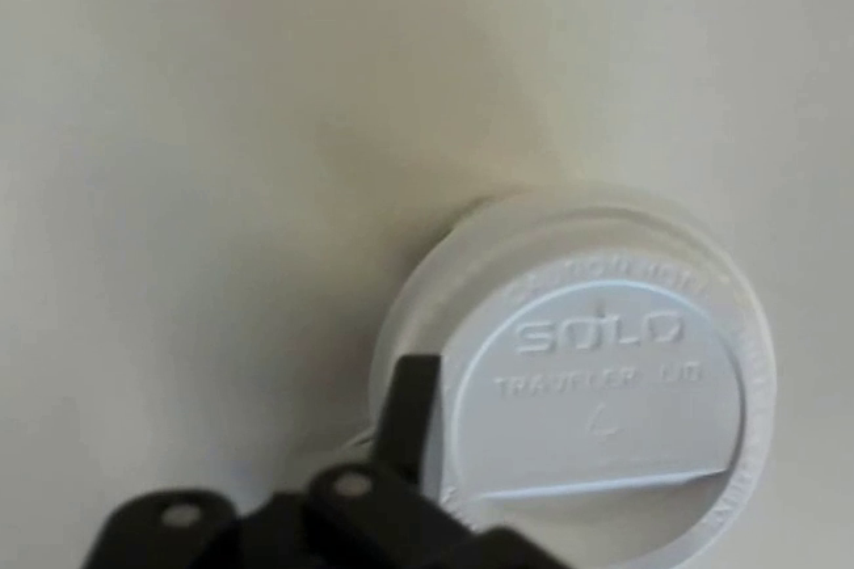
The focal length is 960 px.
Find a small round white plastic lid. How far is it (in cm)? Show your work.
Pixel: (583, 306)
Endpoints: (405, 287), (764, 457)
Apparent size = √((764 - 405)² + (457 - 287)²) = 397 px
Real size ≈ 8.4 cm
Distance from the camera = focal length · real size / apparent size = 960 · 8.4 / 397 = 20.3 cm
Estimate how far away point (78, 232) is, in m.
0.303
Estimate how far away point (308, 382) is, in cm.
32.3
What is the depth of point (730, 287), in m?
0.201
